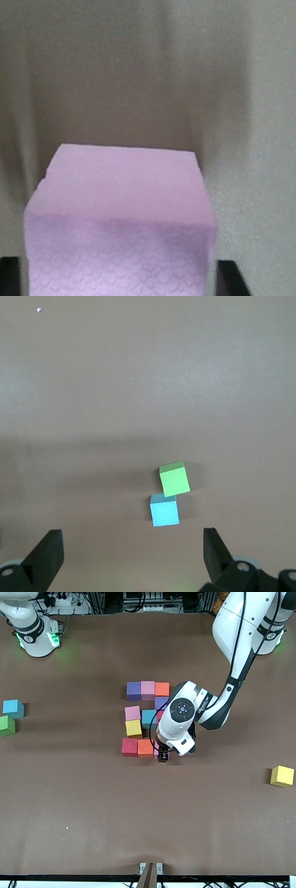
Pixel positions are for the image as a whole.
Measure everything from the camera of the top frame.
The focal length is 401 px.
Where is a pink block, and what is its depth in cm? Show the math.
Position in the image: (118, 255)
Edges: (26, 252), (210, 263)
Span in the image = √((210 − 26)² + (263 − 252)²) = 184 px
Physical span ≈ 5.7 cm
Distance from the camera = focal length × physical span ÷ span in the image = 401 × 5.7 ÷ 184 = 12.4 cm
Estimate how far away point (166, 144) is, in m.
0.178
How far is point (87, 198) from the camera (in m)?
0.129
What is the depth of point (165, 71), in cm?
16.8
